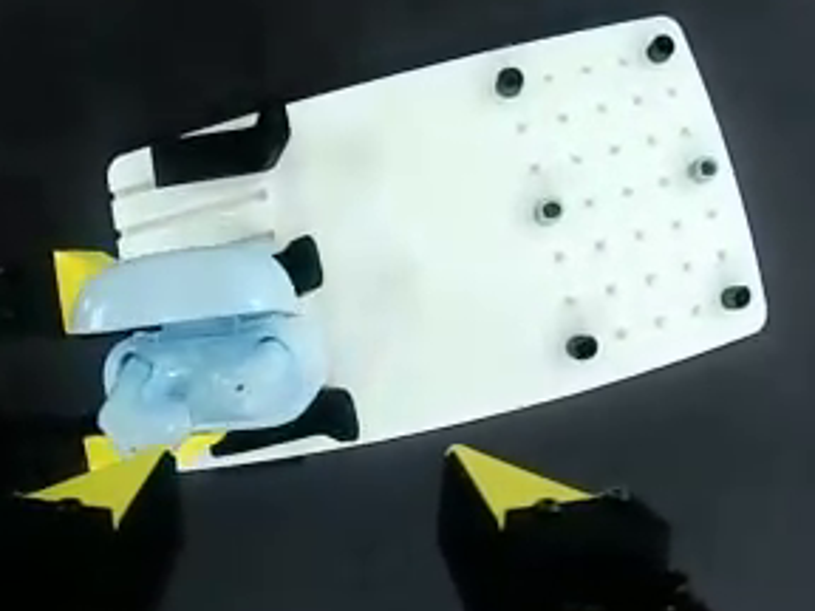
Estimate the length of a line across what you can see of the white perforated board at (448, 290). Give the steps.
Real span ≈ 15.9 cm
Opposite edges: (392, 76), (482, 418)
Span in the image = sqrt((482 - 392)^2 + (418 - 76)^2) = 354 px
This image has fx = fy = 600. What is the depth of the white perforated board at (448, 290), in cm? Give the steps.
Distance = focal length * real span / span in the image = 600 * 15.9 / 354 = 26.9 cm
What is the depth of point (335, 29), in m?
0.282
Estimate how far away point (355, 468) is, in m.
0.257
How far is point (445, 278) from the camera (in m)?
0.255
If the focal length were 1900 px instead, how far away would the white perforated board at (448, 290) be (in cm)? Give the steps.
Distance = focal length * real span / span in the image = 1900 * 15.9 / 354 = 85.3 cm
